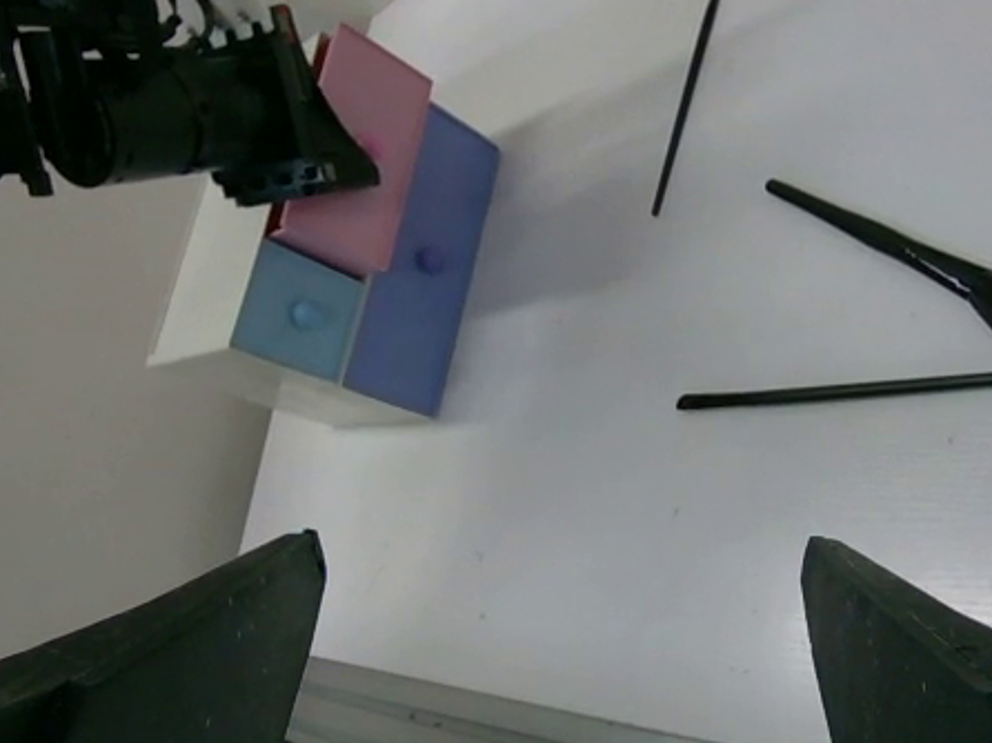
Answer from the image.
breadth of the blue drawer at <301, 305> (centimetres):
7.2
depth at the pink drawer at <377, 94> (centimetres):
53.3
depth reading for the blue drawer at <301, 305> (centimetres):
57.5
